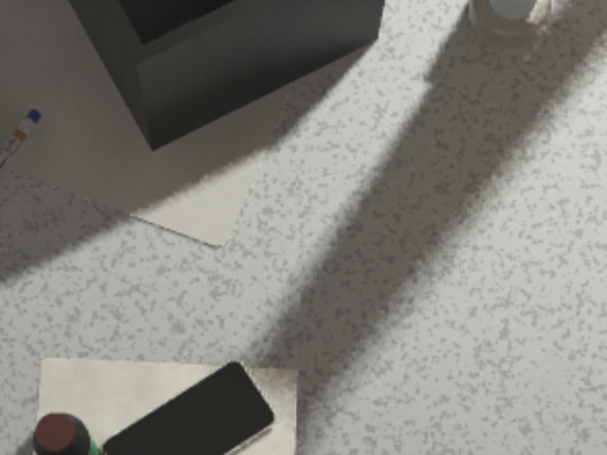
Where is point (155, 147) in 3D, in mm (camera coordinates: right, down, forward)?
(-148, -80, 1573)

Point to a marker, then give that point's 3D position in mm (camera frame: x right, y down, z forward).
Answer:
(7, 151), at (-293, -75, 1563)

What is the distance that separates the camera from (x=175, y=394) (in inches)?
54.27

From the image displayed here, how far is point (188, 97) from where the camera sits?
1501 millimetres

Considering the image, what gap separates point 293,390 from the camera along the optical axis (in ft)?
4.560

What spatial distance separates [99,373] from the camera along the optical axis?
4.555 feet

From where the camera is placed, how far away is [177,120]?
154.0cm

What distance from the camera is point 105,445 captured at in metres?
1.361

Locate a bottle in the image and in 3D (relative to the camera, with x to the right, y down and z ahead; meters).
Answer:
(66, 447), at (-0.187, 0.174, 1.234)

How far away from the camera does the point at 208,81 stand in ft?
4.891

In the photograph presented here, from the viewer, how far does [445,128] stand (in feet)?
5.254
